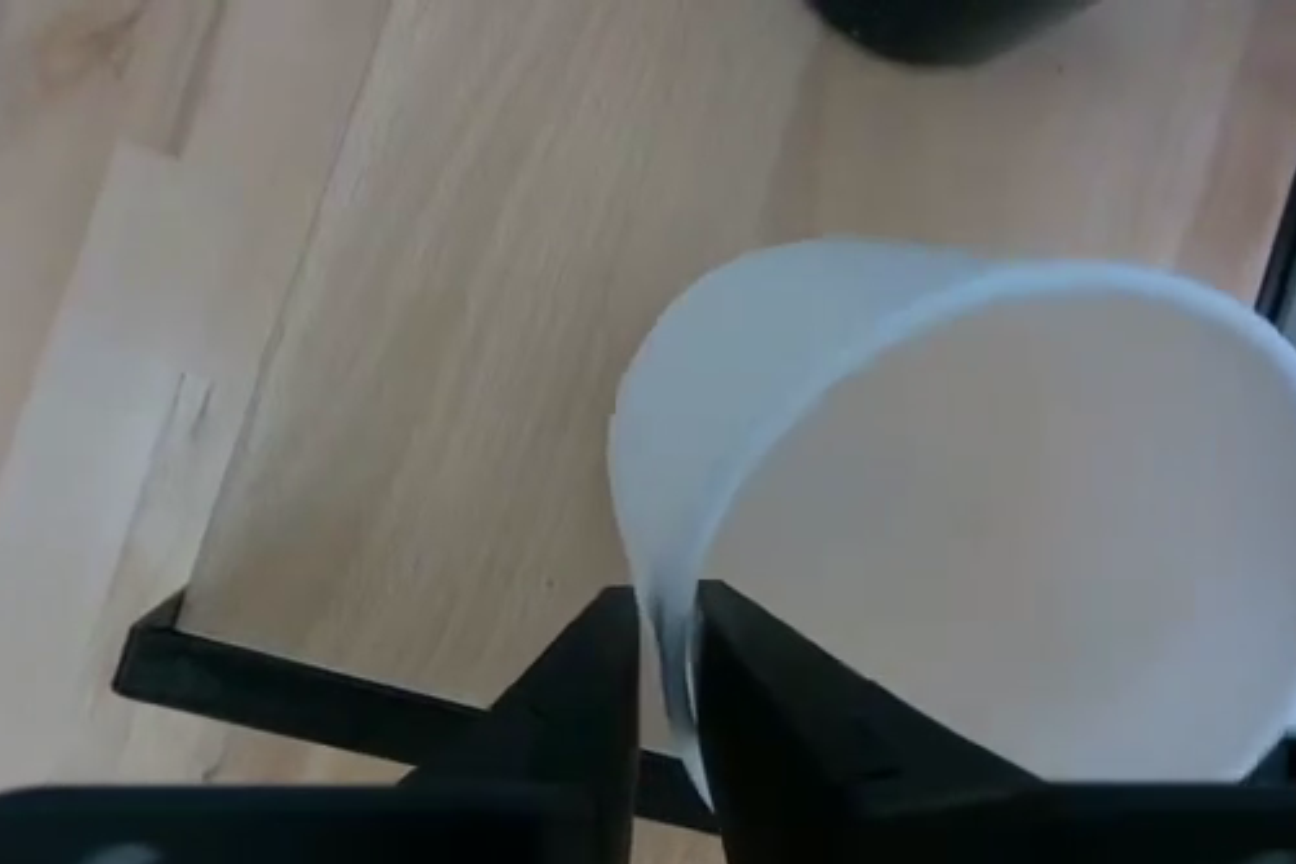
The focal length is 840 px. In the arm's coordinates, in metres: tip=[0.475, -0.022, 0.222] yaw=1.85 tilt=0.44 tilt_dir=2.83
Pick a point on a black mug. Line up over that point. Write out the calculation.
Black mug: at (893, 37)
Where the gripper would land: (548, 569)
Gap right in the picture ≈ 0.075 m
Gap up in the picture ≈ 0.116 m
Picture right, in the arm's axes = (cos(yaw), sin(yaw)) = (cos(1.85), sin(1.85)) = (-0.276, 0.961)
Picture up, in the arm's axes = (-sin(yaw), cos(yaw)) = (-0.961, -0.276)
Move = gap right · picture right + gap up · picture up = 0.075 · (-0.276, 0.961) + 0.116 · (-0.961, -0.276) = (-0.132, 0.040) m
Goal = tip + move = (0.475, -0.022) + (-0.132, 0.040) = (0.343, 0.018) m
Distance to move = √((-0.132)² + 0.040²) = 0.138 m
Lined up before the move (within 0.02 m)? 0.138 ≥ 0.02, so no
